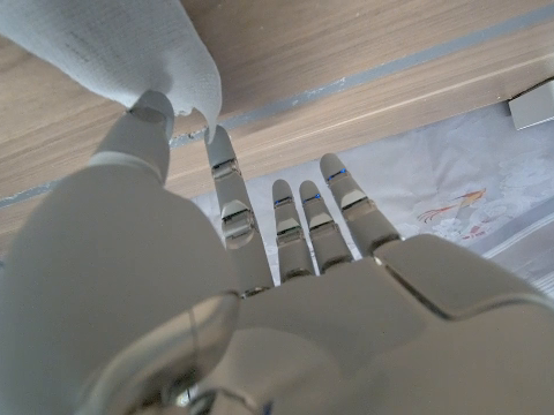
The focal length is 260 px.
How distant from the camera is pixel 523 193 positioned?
0.43 metres

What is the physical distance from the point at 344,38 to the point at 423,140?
0.38 meters

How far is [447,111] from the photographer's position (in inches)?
14.91

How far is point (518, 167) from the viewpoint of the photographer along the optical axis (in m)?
0.43

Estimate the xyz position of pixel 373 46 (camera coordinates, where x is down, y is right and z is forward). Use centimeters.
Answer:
(-8.2, 5.3, 14.9)

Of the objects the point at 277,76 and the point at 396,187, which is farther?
the point at 396,187

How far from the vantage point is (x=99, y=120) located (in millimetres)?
134

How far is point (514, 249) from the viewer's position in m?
0.42

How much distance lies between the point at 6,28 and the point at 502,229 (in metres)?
0.57

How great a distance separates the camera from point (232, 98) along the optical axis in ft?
0.51

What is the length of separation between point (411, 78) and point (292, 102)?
103mm

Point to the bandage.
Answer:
[114, 52]

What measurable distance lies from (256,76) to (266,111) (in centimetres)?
4.9

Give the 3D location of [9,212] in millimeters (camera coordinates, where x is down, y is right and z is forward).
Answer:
(5, -267, 237)

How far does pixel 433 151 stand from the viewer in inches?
17.53

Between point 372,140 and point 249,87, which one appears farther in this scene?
point 372,140

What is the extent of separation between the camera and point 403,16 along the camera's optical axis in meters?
0.13

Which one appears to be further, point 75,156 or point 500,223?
point 500,223
